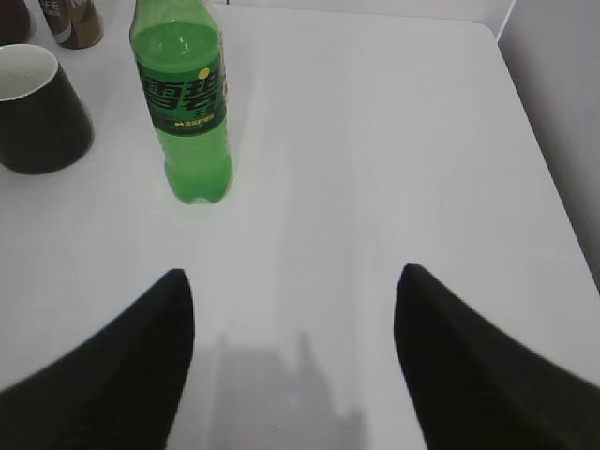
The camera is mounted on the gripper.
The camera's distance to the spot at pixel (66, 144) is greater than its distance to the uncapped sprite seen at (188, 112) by 10 cm.
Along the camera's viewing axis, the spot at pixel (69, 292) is 36 cm out.
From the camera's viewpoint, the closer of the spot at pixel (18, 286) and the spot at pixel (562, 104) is the spot at pixel (18, 286).
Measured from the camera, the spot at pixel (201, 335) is 35 cm away.
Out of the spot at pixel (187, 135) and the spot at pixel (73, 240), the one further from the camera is the spot at pixel (73, 240).
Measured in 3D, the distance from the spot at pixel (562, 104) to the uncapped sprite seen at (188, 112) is 42 cm.
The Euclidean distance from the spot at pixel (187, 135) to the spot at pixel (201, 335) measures 15 cm.
